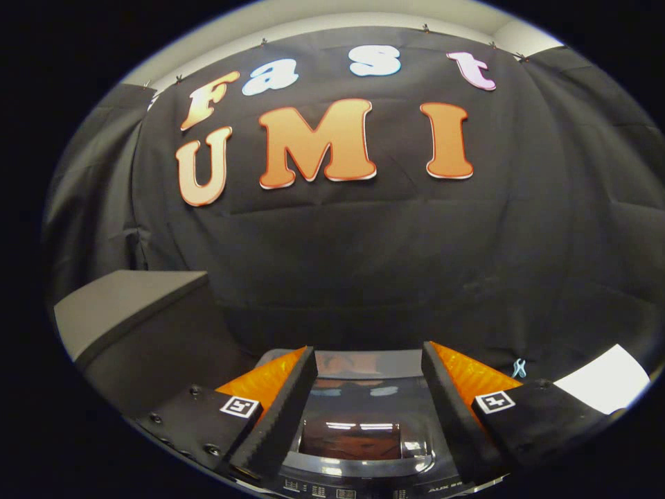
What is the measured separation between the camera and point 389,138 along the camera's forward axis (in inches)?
23.34

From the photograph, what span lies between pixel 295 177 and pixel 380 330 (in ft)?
2.239

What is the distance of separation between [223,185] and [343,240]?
0.504 meters

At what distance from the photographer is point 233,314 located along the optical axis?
870 mm

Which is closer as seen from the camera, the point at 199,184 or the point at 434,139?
the point at 434,139

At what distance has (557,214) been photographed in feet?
1.741

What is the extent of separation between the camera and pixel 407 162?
0.605m

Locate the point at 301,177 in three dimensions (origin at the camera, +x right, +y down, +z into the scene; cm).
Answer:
(-10.4, -26.0, 66.9)

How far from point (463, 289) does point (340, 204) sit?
0.546m

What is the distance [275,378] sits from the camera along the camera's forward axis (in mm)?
100

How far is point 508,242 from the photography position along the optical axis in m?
0.611

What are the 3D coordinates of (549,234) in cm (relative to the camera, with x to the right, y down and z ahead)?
(84.4, -7.6, 56.0)

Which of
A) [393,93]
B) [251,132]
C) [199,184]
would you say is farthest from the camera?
[199,184]

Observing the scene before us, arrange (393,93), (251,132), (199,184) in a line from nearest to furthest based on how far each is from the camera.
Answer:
1. (393,93)
2. (251,132)
3. (199,184)

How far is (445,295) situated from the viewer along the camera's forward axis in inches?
27.56

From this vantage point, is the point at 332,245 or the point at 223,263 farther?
the point at 223,263

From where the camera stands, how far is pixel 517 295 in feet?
2.139

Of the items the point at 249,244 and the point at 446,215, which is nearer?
the point at 446,215

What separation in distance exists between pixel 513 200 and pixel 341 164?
0.609 m

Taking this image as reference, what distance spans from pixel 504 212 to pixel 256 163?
34.43 inches

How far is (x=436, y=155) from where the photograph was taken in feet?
1.910

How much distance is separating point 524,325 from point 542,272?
307 mm

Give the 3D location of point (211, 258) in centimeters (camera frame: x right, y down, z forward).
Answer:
(-49.7, 4.0, 81.2)
